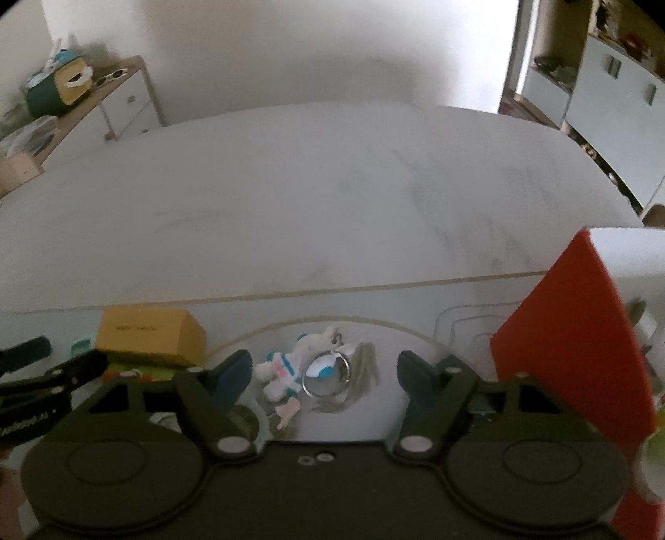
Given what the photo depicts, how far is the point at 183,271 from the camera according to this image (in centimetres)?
21.5

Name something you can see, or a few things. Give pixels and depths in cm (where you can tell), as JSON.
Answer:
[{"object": "white astronaut keychain", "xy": [286, 371], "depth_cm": 15.7}, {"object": "red panel", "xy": [582, 344], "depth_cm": 8.6}, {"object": "metal ring", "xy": [326, 372]}]

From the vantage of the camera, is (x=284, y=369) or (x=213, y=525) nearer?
(x=213, y=525)

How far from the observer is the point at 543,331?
11.2 centimetres

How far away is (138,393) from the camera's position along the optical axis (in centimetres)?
7.3

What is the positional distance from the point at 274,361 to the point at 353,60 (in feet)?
3.035

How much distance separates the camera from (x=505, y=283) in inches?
7.58

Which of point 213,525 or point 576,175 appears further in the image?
point 576,175

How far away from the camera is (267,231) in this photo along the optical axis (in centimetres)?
22.9

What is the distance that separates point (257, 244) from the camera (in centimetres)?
22.3

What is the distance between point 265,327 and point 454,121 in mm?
315

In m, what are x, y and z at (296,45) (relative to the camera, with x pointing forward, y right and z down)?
(0.698, -0.078, -0.685)

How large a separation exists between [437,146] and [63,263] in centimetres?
40.1

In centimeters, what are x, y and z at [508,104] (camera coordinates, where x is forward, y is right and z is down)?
(183.9, 145.8, -142.0)

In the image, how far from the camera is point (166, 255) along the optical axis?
225mm

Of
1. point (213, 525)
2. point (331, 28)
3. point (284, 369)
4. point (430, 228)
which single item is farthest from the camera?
point (331, 28)

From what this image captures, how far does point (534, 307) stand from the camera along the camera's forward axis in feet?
0.391

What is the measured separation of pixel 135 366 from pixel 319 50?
0.922 m
